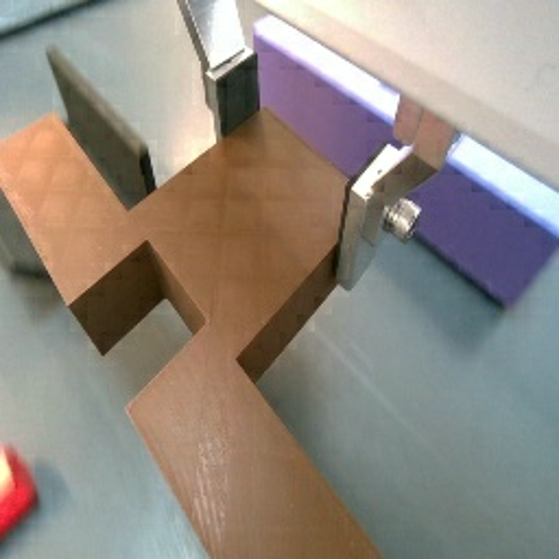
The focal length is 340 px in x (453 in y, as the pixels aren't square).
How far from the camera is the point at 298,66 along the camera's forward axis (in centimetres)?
24.7

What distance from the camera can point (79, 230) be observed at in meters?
0.126

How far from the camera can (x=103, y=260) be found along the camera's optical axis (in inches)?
4.77

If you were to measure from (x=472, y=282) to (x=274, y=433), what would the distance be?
191mm

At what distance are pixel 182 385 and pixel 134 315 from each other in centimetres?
5.1

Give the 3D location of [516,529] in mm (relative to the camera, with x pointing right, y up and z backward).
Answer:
(116, -90, -161)

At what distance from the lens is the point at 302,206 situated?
0.135 metres

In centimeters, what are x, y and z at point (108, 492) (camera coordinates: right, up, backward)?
(-7.8, -7.6, -15.9)

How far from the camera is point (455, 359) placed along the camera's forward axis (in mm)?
201

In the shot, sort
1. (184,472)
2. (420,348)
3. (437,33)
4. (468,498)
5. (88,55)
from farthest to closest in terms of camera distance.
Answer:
(88,55) → (420,348) → (468,498) → (184,472) → (437,33)

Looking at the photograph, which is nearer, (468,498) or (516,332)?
(468,498)

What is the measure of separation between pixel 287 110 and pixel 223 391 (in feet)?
0.712

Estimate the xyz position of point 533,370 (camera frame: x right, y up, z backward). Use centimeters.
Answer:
(15.5, -4.1, -20.0)

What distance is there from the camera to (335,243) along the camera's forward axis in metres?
0.128

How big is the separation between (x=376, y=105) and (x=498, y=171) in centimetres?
7.8

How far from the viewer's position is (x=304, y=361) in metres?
0.195

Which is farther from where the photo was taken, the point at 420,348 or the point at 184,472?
the point at 420,348

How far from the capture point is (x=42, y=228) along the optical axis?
126mm

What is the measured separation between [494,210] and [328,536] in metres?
0.175

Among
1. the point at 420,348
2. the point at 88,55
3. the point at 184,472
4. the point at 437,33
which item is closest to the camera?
the point at 437,33

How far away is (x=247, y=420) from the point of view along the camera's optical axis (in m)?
0.097

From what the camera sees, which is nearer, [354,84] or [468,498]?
[468,498]

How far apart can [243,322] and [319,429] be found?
8.8 cm
